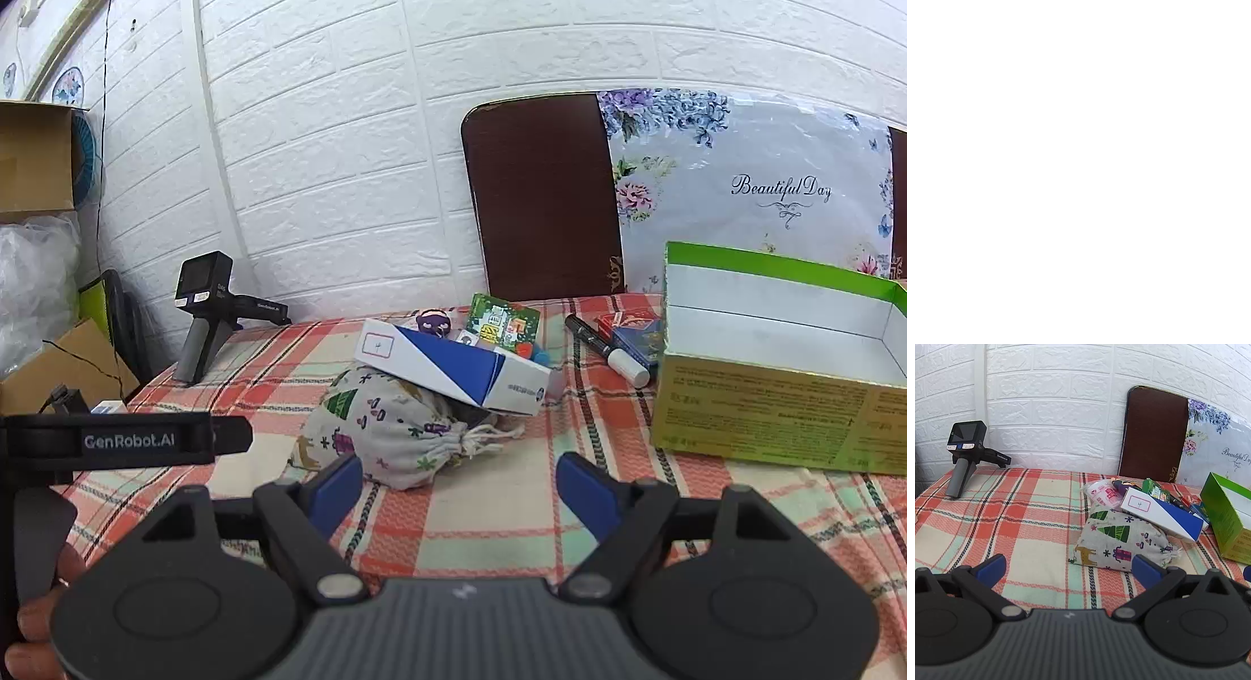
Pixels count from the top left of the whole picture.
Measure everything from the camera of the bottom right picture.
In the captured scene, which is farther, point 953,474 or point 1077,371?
point 1077,371

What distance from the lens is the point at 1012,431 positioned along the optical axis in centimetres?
46.0

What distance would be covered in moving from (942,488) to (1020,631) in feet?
1.500

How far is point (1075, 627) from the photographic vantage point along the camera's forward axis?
5.3 cm

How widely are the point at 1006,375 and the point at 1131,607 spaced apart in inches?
20.82

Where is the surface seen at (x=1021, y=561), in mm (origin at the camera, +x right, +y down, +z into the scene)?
(-83, 68, 246)

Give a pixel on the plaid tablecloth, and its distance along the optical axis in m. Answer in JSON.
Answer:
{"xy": [1032, 530], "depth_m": 0.298}

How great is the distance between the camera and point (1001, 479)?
425 mm

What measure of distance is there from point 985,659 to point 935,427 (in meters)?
0.647

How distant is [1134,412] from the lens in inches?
16.77

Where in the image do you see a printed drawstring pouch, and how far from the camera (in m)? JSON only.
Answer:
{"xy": [1114, 543], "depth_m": 0.240}

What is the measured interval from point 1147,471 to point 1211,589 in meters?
0.473

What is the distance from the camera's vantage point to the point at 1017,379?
1.247ft

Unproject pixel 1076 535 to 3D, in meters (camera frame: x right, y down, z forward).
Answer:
(-0.011, 0.037, 0.302)

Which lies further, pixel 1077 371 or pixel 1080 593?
pixel 1077 371

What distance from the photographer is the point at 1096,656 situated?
4.2 cm

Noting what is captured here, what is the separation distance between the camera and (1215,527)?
1.037ft

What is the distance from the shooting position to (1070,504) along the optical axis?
0.372 m

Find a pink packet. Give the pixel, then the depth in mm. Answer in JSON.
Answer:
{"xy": [1104, 494], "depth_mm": 358}

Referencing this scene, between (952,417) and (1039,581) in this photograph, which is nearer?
(1039,581)
